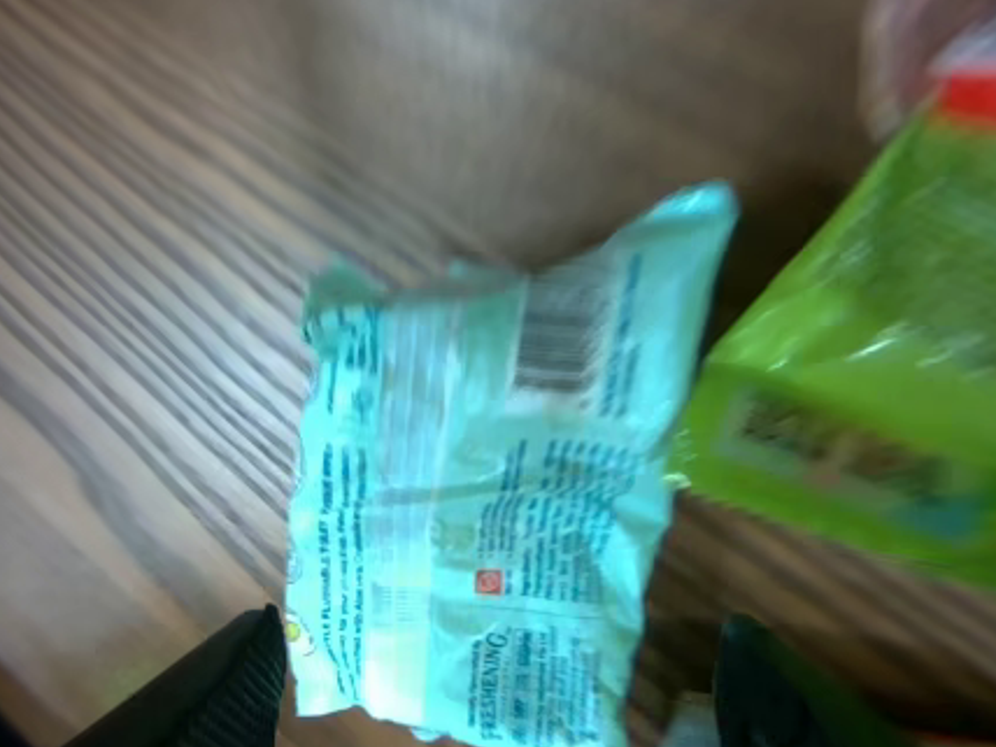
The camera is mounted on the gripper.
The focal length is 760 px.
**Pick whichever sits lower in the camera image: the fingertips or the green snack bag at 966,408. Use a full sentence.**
The fingertips are lower in the camera image.

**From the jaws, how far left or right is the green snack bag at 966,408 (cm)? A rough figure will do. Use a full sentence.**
Compared with the fingertips, the green snack bag at 966,408 sits off to the side by 7 cm to the right.

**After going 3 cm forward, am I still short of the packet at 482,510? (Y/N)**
Y

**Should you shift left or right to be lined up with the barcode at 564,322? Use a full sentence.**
The barcode at 564,322 lies to the gripper's right.

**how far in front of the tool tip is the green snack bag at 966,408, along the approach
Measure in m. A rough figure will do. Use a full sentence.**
Along the tool axis, the green snack bag at 966,408 sits beyond the tool tip by 0.03 m.

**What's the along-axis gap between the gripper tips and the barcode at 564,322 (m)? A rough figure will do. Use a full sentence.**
The approach depth from the fingertips to the barcode at 564,322 is about 0.05 m.

